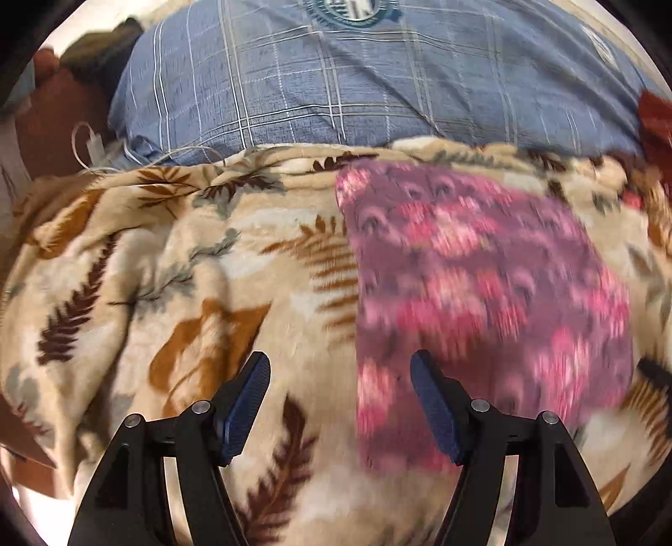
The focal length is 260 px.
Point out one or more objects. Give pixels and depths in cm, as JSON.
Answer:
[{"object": "blue plaid shirt", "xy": [357, 84], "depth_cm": 35.7}, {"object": "beige leaf-print blanket", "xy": [189, 273], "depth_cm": 29.5}]

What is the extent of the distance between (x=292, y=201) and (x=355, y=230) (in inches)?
7.60

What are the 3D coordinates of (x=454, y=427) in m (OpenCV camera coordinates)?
(0.036, 0.044, 0.064)

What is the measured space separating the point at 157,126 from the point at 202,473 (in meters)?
0.613

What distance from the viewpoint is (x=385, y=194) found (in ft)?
0.708

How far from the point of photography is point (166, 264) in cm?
31.8

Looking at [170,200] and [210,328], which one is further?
[170,200]

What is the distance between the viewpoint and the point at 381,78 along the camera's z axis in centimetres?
34.5

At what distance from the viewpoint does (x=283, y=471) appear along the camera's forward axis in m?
0.148

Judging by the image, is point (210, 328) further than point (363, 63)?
No

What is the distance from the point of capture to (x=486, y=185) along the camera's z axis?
0.214m

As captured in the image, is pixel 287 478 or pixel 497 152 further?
pixel 497 152

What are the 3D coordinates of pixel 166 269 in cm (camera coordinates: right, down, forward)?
(-23.9, -2.2, 31.2)

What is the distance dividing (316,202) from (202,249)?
170 millimetres

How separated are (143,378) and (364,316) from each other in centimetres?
24.8

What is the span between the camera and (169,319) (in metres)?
0.257

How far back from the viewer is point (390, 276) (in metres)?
0.176

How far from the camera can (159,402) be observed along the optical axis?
0.195 meters
